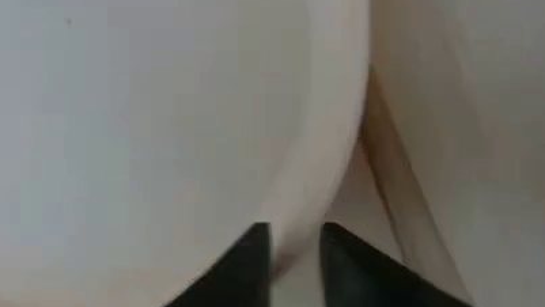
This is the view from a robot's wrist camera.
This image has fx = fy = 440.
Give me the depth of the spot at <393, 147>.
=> 0.107 meters
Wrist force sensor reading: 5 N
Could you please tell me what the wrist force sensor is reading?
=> The wrist force sensor is reading 5 N.
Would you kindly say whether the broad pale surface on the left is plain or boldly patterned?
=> It looks mostly plain and smooth, with just a tiny dark speck near the top.
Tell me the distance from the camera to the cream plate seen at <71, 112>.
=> 0.117 meters
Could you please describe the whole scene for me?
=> This is a blurry close-up of a large, pale cream object with a curved rim, which fills much of the left side. To its right are a brownish diagonal strip and more pale surface. Two dark shapes, probably the gripper's fingertips, reach in from the bottom edge.
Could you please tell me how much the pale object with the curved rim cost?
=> I'm sorry, but the photo doesn't show what it cost.
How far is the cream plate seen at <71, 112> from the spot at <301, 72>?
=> 0.062 meters
